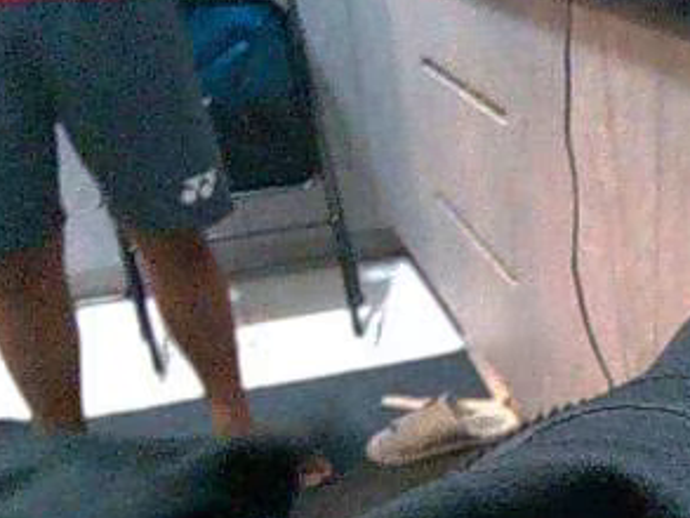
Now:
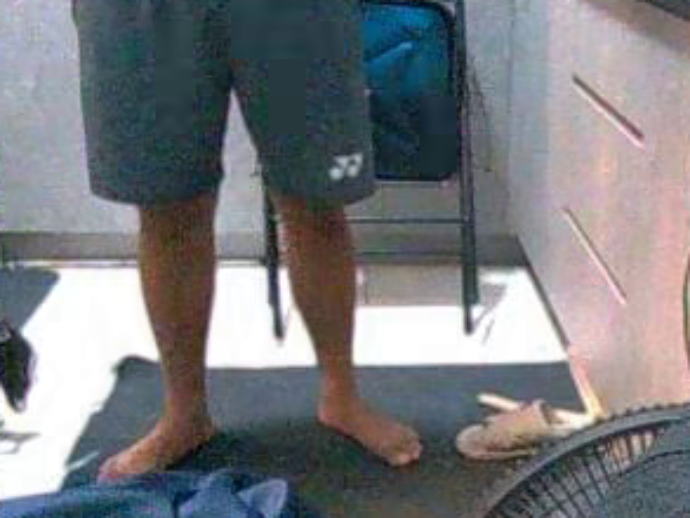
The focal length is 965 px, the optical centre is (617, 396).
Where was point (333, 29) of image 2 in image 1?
[156, 41]
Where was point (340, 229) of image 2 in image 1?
[204, 252]
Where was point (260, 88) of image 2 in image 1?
[87, 116]
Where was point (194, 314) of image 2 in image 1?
[61, 363]
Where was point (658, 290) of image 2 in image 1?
[546, 268]
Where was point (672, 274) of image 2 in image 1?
[558, 250]
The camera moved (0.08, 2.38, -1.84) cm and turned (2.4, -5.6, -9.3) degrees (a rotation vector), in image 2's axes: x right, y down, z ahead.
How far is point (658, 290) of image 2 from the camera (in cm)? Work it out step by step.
Same point in image 1: (546, 268)
Lens distortion: small
Without the rotation = (546, 268) rotated by (-2.4, 5.6, 9.3) degrees = (658, 307)
Disparity in y = 307 - 290 = 17 px
Pixels from centre = 307 - 396 = -89 px
Depth = (focal length × move down - pixels from centre × move ahead) / disparity = (965 × 2.38 - (-89) × (-1.84)) / 17 = (2296.7 - 163.76) / 17 = 2132.94 / 17 = 125.5 cm
